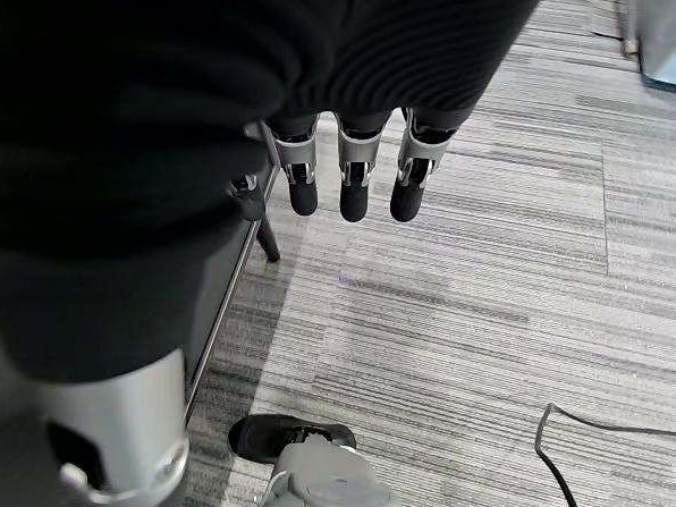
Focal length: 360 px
what depth is the point at <565, 273> at
Give it in metres. No need to be exact. 0.62
How far into the scene is the point at <235, 225>, counting from the camera (metres)? No need to be exact. 0.07
So how far away from us is the point at <197, 431> in this picture (metres)? No need to be exact. 0.54
From the camera's point of view, is the point at <438, 388> or the point at <582, 183> farther away? point at <582, 183>
Figure out whether the point at <554, 315> or the point at <415, 73> is nearer the camera. point at <415, 73>
